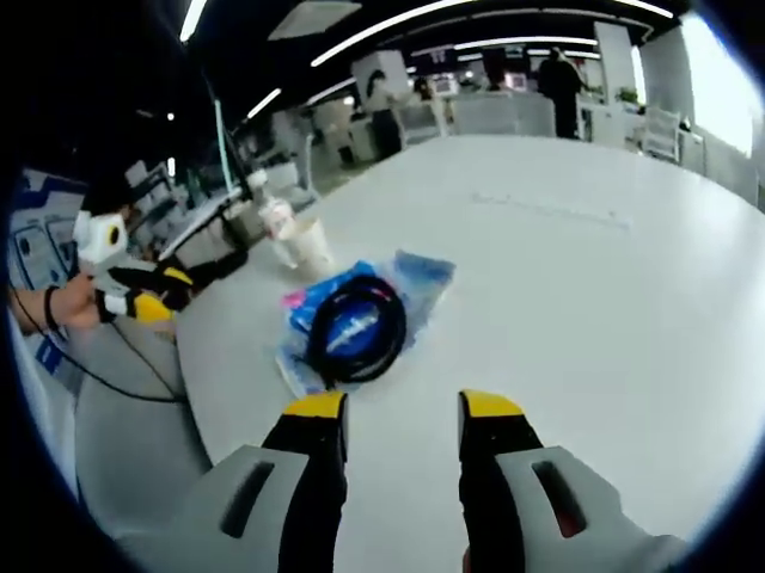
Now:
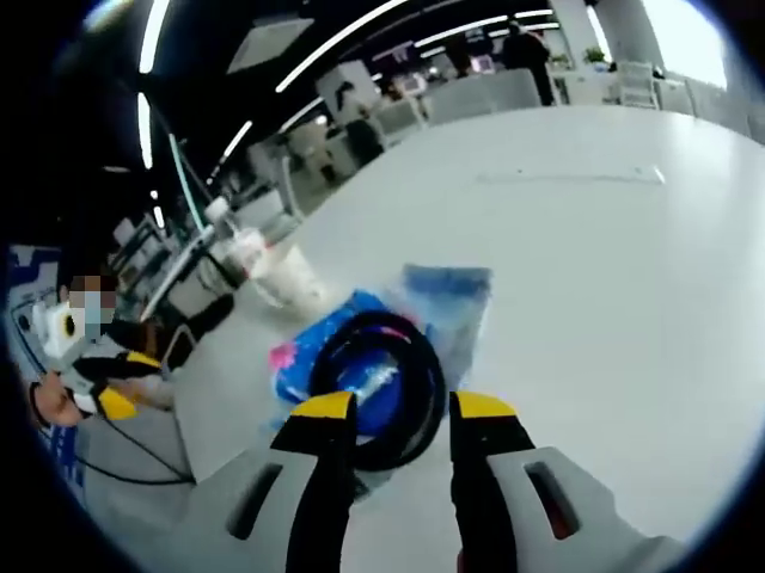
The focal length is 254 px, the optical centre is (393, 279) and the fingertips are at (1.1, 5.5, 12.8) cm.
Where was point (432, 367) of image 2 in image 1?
[401, 320]
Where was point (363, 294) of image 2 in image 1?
[363, 264]
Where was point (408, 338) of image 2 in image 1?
[388, 298]
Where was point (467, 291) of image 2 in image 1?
[436, 277]
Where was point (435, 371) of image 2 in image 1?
[402, 324]
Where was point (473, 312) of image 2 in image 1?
[437, 290]
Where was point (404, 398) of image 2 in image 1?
[377, 337]
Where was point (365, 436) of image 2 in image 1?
[345, 360]
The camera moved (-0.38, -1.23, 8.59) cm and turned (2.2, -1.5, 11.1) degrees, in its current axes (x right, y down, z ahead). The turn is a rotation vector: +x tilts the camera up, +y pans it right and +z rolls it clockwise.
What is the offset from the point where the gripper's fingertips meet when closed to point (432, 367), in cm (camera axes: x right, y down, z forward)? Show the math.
Same point in image 1: (401, 320)
Lens distortion: too large to triangulate
Depth by eye ≈ 14.5 cm
Right of the camera ≈ 2.3 cm
Down from the camera ≈ 5.3 cm
Offset = (right, down, depth) − fingertips = (2.3, 5.3, 14.5) − (1.1, 5.5, 12.8) = (1.2, -0.2, 1.7) cm
If I closed now, would that point be between the fingertips? no
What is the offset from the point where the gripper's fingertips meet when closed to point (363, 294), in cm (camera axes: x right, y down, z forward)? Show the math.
Same point in image 1: (363, 264)
Lens distortion: small
Corrected for the turn = (363, 264) rotated by (-2.2, 1.5, -11.1) degrees = (368, 279)
Shift in y = 279 − 294 = -15 px
Pixels from centre = 279 − 279 = 0 px
Depth = (focal length × move down − pixels from centre × move ahead) ÷ shift = (254 × (-1.23) − 0 × 8.59) ÷ (-15) = (-312.42 − 0) ÷ (-15) = -312.42 ÷ (-15) = 20.8 cm
Right of the camera = (x − centre x) × depth ÷ focal length = (363 − 393) × 20.8 ÷ 254 = -2.5 cm
Down from the camera = (y − centre y) × depth ÷ focal length = (294 − 279) × 20.8 ÷ 254 = 1.2 cm
Offset = (right, down, depth) − fingertips = (-2.5, 1.2, 20.8) − (1.1, 5.5, 12.8) = (-3.6, -4.3, 8.0) cm
If I closed now, would that point be between the fingertips? no
